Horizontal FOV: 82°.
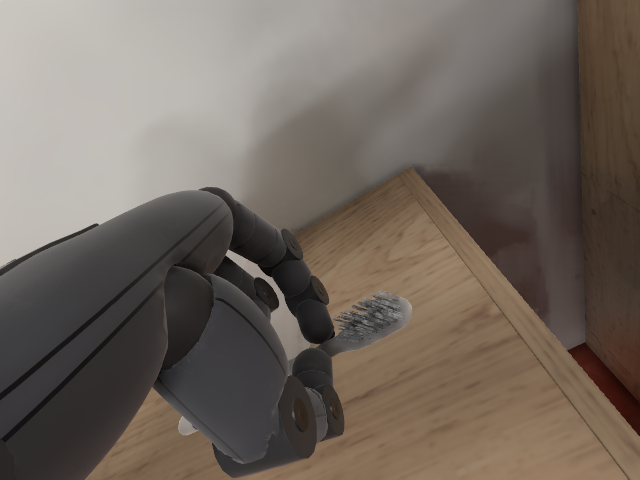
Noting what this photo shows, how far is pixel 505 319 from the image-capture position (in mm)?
235

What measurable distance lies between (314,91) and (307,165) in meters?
0.068

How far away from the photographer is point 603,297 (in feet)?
1.821

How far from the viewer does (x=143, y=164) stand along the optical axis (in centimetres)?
31.3

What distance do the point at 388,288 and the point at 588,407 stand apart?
0.466 ft

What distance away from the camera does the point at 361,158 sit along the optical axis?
14.04 inches

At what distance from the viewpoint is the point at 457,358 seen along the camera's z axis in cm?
23.5

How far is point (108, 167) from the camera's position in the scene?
0.308 m

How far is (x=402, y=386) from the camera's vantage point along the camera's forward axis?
241 millimetres

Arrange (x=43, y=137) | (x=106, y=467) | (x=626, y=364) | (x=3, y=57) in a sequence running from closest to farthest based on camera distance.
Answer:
(x=3, y=57) → (x=43, y=137) → (x=106, y=467) → (x=626, y=364)

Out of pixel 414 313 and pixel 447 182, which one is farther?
pixel 447 182

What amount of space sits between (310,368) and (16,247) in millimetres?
336

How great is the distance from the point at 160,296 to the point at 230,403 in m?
0.031

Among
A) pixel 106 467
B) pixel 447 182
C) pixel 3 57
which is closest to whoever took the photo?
pixel 3 57

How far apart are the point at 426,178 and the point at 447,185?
0.030 metres

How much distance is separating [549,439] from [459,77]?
283 mm

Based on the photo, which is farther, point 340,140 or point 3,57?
point 340,140

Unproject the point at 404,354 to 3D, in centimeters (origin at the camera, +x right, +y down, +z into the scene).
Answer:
(5.8, 7.9, 25.4)

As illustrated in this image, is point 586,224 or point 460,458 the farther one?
point 586,224

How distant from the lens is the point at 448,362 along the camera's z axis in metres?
0.236

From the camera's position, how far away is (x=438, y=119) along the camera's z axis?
348 mm

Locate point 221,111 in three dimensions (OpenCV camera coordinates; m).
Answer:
(-0.080, -0.105, 0.299)

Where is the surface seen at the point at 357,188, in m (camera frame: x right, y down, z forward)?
(0.039, -0.053, 0.378)
